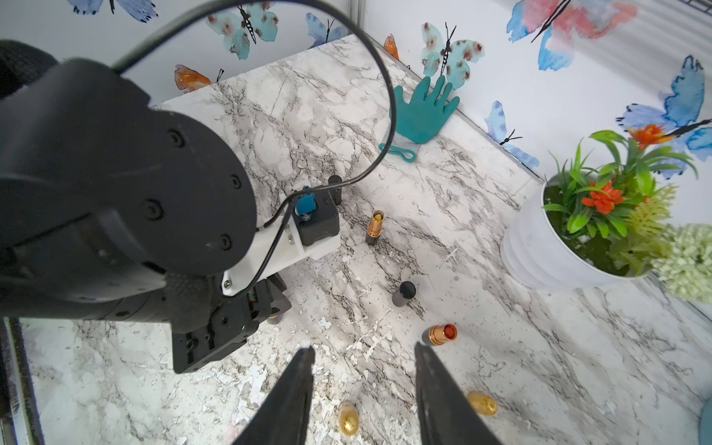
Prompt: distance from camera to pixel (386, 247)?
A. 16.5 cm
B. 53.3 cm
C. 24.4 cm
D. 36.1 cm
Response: D

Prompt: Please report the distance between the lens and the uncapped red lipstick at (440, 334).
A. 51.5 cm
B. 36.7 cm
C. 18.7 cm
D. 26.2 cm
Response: D

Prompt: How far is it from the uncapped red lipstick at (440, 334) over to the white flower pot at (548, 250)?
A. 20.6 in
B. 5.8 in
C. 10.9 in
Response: B

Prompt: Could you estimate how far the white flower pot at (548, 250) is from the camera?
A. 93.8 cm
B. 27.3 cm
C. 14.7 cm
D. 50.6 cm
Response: B

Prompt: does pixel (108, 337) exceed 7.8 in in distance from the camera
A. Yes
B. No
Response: A

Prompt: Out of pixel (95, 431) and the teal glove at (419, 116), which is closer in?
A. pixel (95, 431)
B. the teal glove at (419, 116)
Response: A

